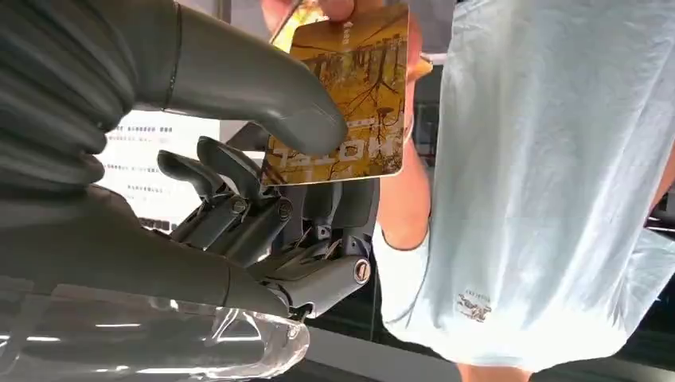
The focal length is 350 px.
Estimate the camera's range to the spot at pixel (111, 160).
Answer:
322.3 centimetres or so.
